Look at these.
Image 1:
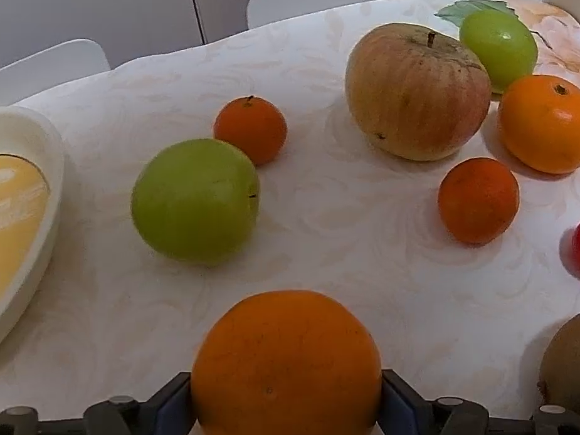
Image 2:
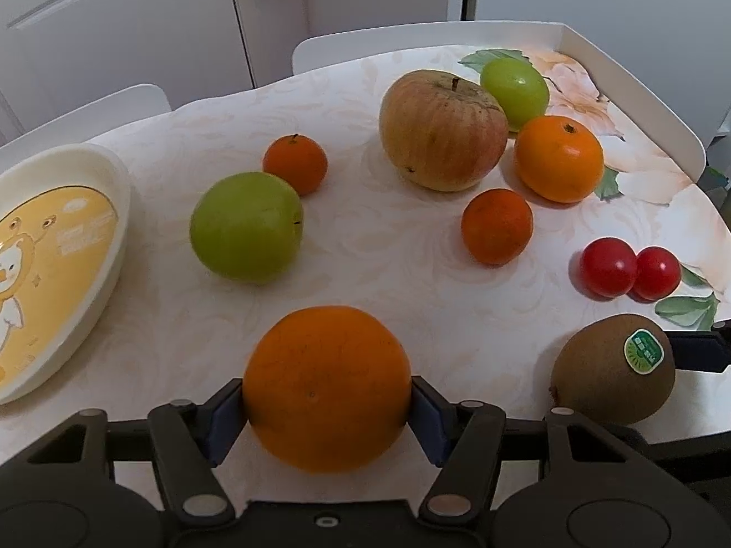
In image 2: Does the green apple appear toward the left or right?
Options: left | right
left
